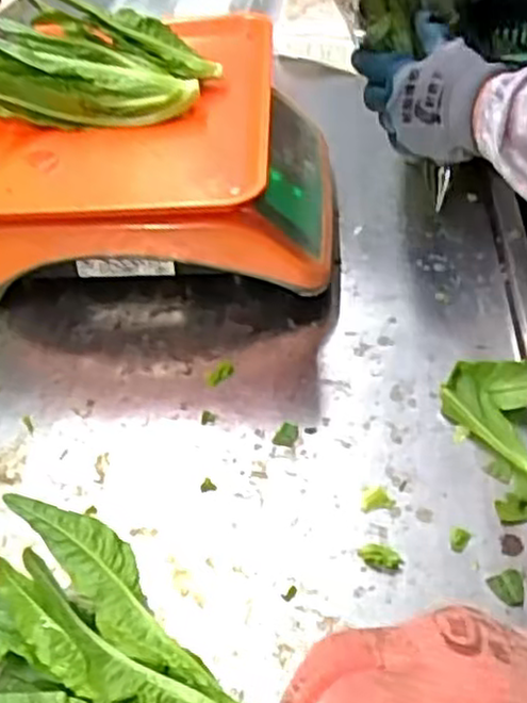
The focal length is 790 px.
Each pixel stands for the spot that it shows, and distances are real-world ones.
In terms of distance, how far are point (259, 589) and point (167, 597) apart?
0.06 meters

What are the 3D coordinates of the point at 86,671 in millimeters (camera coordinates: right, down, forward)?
(-93, 168, 404)

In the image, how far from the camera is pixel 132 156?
605mm

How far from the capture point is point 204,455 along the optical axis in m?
0.55

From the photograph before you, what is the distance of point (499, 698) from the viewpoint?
0.764 feet

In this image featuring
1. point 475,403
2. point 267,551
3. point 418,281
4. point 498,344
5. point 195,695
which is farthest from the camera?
point 418,281

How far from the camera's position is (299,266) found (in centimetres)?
61.4

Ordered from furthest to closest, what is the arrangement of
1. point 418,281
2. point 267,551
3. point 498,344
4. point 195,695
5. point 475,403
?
point 418,281 > point 498,344 > point 475,403 > point 267,551 > point 195,695

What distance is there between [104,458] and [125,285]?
173 mm

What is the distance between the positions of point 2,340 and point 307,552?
31.2 cm

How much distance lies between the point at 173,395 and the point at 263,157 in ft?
0.61

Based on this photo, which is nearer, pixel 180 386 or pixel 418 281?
pixel 180 386

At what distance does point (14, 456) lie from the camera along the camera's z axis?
0.55m

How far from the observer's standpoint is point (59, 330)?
64.4cm

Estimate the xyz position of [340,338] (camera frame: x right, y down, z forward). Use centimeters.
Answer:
(6.0, -1.0, 61.7)

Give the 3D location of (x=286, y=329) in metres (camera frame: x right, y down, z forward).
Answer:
(0.019, -0.017, 0.629)

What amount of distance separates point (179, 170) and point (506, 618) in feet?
1.25

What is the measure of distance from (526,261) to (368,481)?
238mm

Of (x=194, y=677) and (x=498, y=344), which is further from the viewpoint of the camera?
(x=498, y=344)

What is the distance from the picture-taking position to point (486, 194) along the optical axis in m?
0.69

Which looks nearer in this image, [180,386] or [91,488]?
[91,488]

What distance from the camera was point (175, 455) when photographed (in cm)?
55.0

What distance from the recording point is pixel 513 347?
59.6 centimetres
